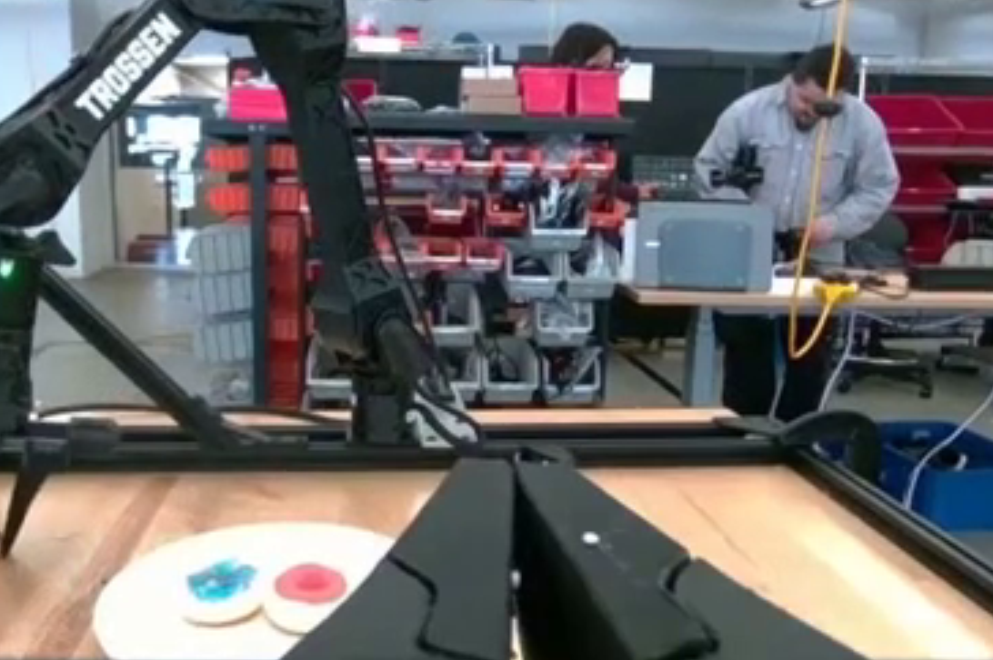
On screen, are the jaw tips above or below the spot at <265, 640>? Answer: above
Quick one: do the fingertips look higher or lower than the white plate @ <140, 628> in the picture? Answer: higher
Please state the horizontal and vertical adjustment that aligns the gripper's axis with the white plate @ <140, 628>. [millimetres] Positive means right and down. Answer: -168, 275
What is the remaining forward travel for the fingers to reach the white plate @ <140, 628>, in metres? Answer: 0.304
